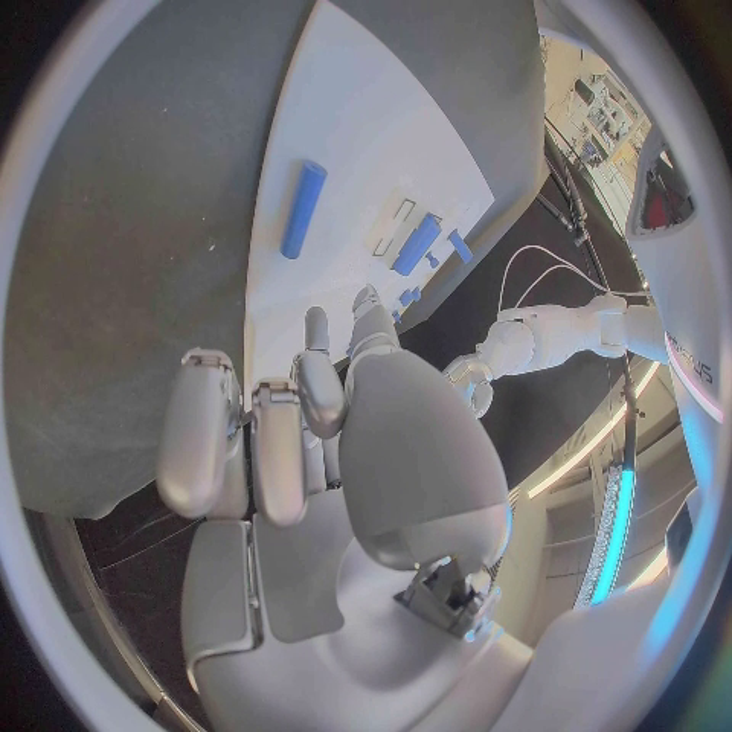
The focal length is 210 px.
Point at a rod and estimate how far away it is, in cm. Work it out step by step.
Pixel: (305, 209)
Edge pixels: (291, 257), (315, 163)
Size in pixels = sqrt((315 - 291)**2 + (257 - 163)**2) = 97 px
Actual size ~ 5.0 cm
Depth = focal length * actual size / size in pixels = 210 * 5.0 / 97 = 10.8 cm
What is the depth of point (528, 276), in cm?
58.6
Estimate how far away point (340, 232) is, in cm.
15.6
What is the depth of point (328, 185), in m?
0.113
